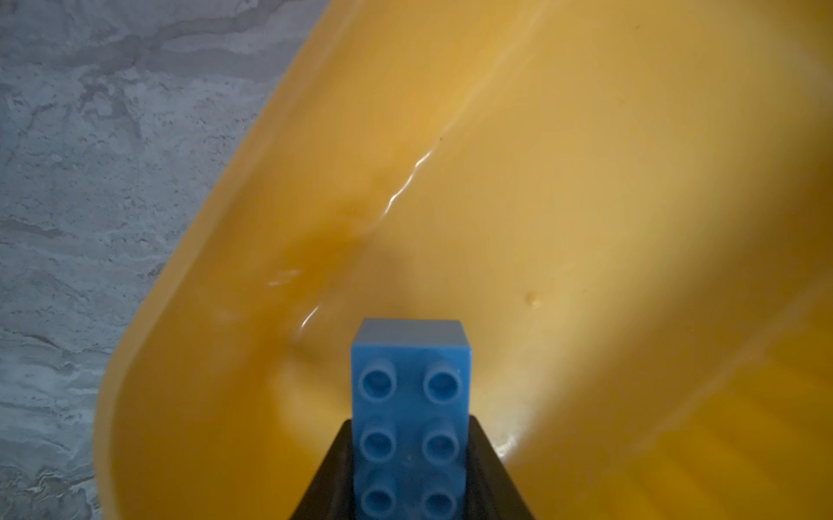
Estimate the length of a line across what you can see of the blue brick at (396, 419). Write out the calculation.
Actual size ≈ 3.0 cm
Edge pixels: (352, 419), (468, 419)
Apparent size = 468 − 352 = 116 px
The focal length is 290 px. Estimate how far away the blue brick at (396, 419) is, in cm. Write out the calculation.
Depth = focal length × actual size ÷ apparent size = 290 × 3.0 ÷ 116 = 7.5 cm
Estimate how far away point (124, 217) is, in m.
0.15
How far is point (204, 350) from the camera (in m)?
0.09
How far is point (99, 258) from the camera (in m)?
0.15
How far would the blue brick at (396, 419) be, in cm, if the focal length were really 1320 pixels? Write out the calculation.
Depth = focal length × actual size ÷ apparent size = 1320 × 3.0 ÷ 116 = 34.1 cm
